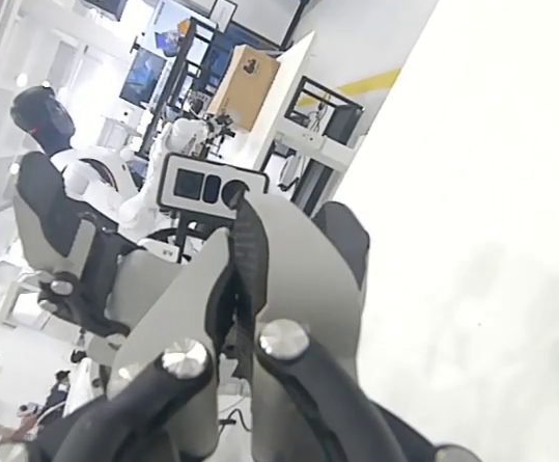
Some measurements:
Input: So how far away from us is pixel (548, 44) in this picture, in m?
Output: Somewhere near 0.337 m.
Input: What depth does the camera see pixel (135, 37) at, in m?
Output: About 4.789 m from the camera.
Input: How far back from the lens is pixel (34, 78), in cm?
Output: About 490.2 cm from the camera.
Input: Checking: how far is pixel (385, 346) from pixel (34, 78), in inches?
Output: It comes to 218.9 in.
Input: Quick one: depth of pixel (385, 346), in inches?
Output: I'd estimate 15.4 in.
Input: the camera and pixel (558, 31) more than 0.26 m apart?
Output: yes
